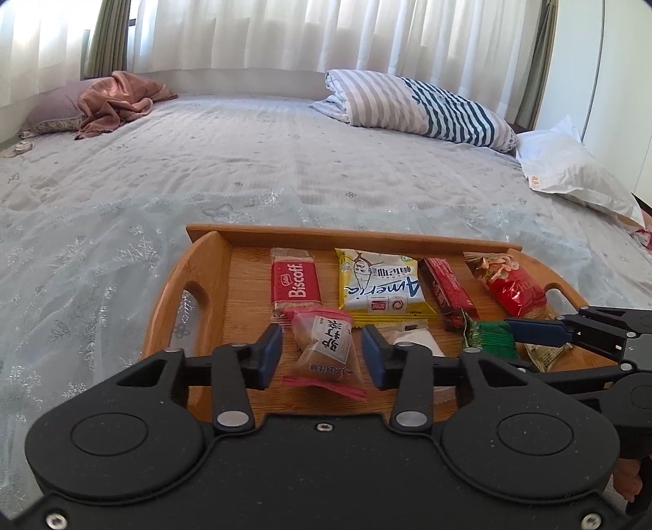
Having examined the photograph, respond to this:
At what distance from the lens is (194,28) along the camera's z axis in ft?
3.340

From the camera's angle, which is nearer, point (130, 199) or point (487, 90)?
point (130, 199)

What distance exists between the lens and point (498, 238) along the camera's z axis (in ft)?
1.182

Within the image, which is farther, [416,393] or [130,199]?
[130,199]

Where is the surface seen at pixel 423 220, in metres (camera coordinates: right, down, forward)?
(0.125, -0.047, 0.372)

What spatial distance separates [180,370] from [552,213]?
2.635ft

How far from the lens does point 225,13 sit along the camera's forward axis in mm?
1002

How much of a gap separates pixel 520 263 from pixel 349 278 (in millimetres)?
217

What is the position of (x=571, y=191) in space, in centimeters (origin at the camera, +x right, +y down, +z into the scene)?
(76.5, -20.5, 69.7)

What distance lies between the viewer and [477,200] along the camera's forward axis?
51.7 centimetres

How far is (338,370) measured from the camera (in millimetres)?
153

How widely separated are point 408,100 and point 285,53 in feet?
2.126

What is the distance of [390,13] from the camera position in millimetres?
1096

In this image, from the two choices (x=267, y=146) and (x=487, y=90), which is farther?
(x=487, y=90)

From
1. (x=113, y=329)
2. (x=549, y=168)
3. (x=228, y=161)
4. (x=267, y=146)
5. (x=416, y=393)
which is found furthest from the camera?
(x=549, y=168)

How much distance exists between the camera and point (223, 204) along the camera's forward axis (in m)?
0.329

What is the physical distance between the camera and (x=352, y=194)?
0.406 meters

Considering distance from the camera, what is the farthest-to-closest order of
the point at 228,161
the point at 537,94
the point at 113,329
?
the point at 537,94
the point at 228,161
the point at 113,329

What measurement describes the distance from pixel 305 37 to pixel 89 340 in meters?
1.469

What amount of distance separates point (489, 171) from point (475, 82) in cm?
97.1

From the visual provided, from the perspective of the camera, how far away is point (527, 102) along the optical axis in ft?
4.497

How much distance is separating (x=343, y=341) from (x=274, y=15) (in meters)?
1.481

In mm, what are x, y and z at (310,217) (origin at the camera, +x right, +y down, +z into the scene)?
(-16, -43, 329)
